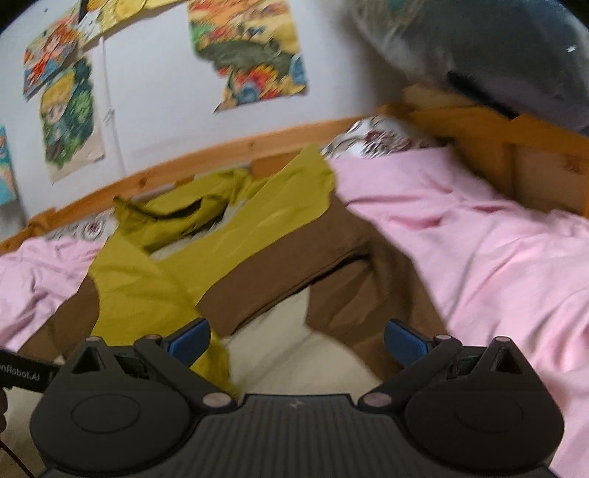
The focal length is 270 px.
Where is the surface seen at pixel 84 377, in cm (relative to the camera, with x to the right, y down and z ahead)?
(-5.9, 3.4, 5.3)

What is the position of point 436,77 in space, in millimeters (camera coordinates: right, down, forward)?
(185, -241, 276)

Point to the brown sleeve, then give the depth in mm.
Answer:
(353, 305), 236 mm

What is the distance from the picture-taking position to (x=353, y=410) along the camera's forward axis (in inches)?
2.14

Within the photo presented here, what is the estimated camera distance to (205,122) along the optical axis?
58.1 centimetres

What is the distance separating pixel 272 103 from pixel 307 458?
2.203ft

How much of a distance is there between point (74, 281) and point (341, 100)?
712 mm

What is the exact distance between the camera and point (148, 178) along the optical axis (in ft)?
1.827

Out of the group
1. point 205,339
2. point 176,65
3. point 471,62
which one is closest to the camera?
point 205,339

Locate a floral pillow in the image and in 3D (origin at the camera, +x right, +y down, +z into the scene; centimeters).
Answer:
(375, 142), at (12.6, -18.6, 40.9)

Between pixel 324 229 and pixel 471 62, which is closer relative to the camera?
pixel 471 62

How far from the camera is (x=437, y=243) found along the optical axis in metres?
0.242

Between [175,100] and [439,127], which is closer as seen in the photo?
[439,127]

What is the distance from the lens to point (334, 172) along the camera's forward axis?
1.288 feet

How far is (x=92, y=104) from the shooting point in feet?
1.667

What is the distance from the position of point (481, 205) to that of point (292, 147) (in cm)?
41.9

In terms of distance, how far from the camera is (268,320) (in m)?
0.267

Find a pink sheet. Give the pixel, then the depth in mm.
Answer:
(478,239), 203 mm

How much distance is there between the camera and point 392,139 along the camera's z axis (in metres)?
0.398

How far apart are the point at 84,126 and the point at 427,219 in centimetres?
85.3
